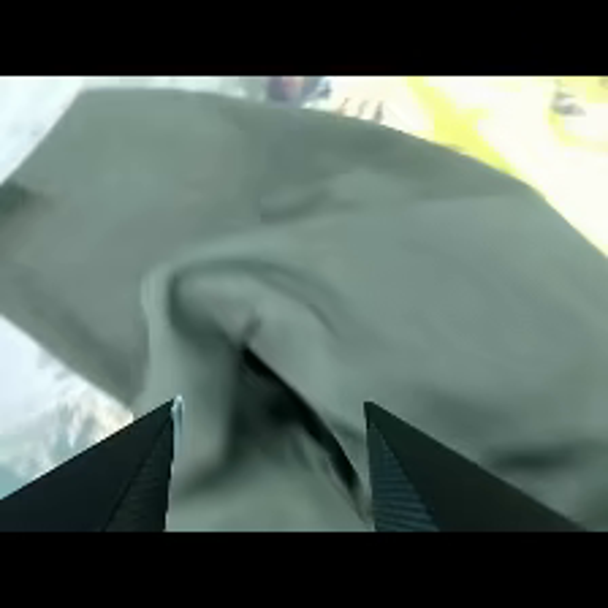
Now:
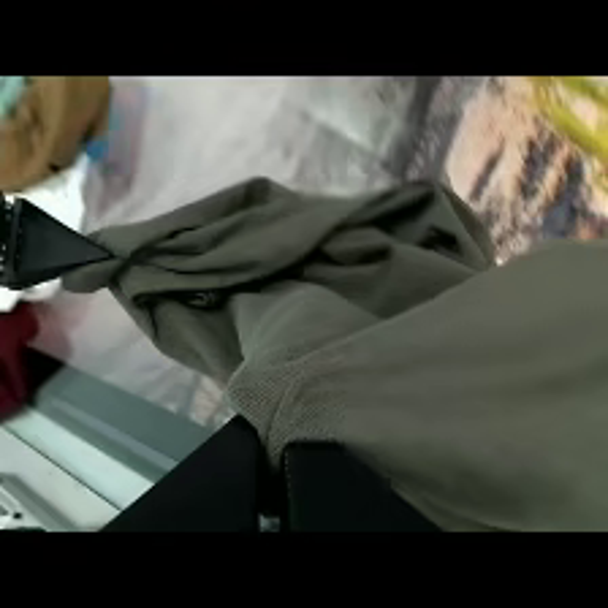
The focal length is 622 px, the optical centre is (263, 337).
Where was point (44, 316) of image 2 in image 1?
out of view
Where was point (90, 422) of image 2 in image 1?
out of view
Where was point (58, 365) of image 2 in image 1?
out of view
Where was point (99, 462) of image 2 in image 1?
out of view
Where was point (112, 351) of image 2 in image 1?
out of view
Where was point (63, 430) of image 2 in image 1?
out of view
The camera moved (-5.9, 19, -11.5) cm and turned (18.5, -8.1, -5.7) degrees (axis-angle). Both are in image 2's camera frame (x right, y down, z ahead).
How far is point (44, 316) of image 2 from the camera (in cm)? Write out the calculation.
In image 1: out of view, so can't triangulate
Depth by eye: about 81.4 cm
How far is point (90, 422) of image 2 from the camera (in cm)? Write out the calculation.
In image 1: out of view, so can't triangulate
Depth by eye: about 69.7 cm
